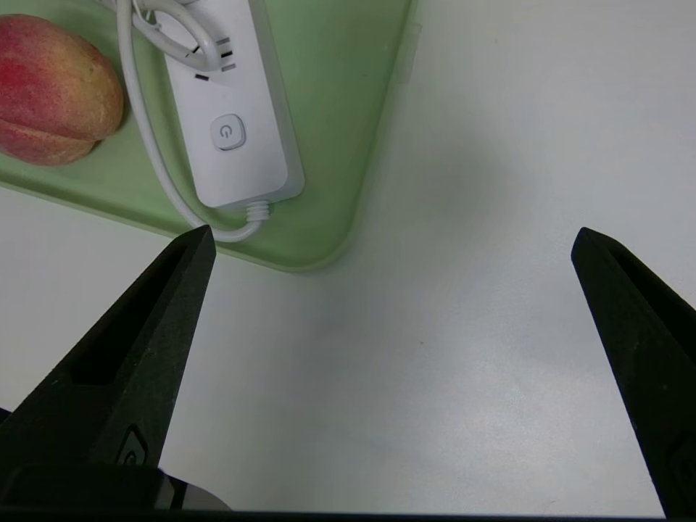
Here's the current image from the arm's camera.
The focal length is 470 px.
- Where along the depth axis is pixel (x=567, y=93), counting from the camera? [cm] Round it. Format: JSON
- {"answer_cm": 23}
- Please report the distance between the lens and pixel (x=586, y=460). [cm] Round it. Format: JSON
- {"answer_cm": 23}
- what depth is pixel (x=415, y=436) at
[cm] Round it. Format: JSON
- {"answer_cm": 25}
